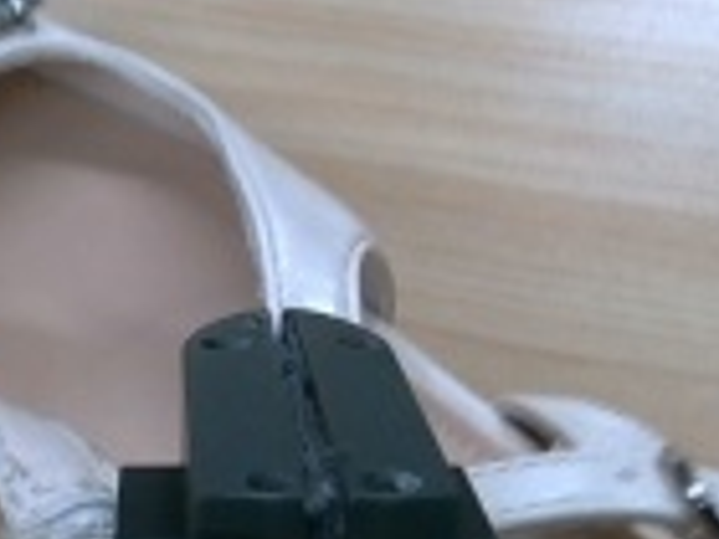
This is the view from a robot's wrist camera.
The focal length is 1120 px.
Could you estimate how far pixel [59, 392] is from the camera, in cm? 19.2 cm
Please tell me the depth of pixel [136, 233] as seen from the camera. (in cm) 20.4 cm
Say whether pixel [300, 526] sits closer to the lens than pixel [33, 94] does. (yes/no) yes
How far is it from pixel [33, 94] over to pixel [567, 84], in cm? 10.5 cm
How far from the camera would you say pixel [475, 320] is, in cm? 20.4 cm
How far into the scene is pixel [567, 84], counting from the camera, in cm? 23.3 cm
